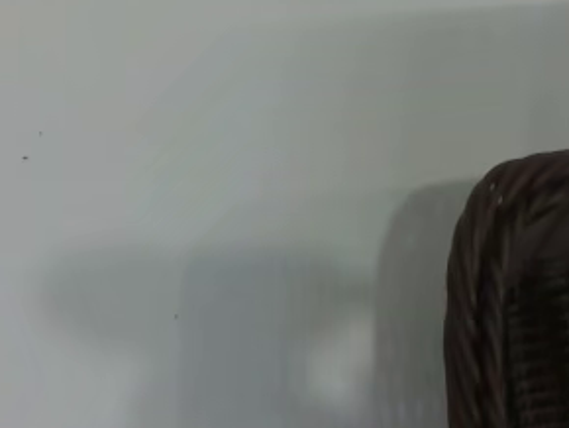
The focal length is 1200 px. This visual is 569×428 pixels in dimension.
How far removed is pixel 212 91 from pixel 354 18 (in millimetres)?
58

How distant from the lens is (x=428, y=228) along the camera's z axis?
0.43 meters

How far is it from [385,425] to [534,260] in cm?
7.7

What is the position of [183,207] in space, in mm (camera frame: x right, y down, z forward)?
(-35, -2, 423)

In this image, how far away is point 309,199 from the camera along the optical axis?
1.395 feet

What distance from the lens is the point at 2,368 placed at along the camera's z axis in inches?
16.25

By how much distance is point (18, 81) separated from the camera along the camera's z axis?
1.400ft

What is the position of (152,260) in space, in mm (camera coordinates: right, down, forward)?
(-45, 16, 420)

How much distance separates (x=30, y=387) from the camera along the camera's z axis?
412 millimetres

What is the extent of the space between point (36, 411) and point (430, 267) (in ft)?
0.47

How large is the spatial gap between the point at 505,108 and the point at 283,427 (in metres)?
0.14

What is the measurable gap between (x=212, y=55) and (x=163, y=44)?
0.02 metres

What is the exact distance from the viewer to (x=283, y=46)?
0.43 m

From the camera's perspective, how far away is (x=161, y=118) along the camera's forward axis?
427 millimetres

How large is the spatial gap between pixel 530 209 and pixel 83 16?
18.4cm

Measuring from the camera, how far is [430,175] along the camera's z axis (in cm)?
42.8

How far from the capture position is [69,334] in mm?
415

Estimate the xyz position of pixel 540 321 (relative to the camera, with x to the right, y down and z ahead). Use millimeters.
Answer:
(88, 37, 408)
